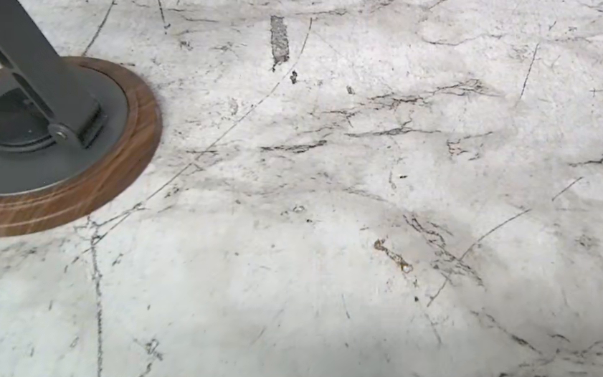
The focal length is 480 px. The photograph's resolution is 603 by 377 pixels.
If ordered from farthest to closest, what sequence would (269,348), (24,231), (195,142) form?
1. (195,142)
2. (24,231)
3. (269,348)

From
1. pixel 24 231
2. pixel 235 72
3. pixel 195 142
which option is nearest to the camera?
pixel 24 231

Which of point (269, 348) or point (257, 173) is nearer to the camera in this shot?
point (269, 348)

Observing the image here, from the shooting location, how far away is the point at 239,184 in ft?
0.72

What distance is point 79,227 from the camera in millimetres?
214

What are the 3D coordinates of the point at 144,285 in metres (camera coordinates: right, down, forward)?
(-0.055, 0.033, 0.197)

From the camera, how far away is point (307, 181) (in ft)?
0.72

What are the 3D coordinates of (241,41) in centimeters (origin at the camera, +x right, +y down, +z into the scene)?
(-3.0, -7.7, 27.7)

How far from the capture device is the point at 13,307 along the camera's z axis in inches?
7.69

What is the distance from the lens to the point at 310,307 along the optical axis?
18.5 centimetres

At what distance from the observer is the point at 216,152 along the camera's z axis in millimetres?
232

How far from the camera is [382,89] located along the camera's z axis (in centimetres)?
25.1

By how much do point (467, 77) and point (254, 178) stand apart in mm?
128

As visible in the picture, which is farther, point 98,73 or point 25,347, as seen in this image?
point 98,73

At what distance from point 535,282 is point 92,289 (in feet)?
0.55

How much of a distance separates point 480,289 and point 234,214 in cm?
10.5

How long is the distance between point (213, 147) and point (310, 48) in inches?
3.18

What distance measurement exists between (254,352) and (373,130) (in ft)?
0.36

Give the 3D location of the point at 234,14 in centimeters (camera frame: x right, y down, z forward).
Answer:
(-3.6, -9.5, 29.1)

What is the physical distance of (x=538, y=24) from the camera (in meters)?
0.28

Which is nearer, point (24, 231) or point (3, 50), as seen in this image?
point (3, 50)

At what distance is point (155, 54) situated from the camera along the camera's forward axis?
0.896 ft
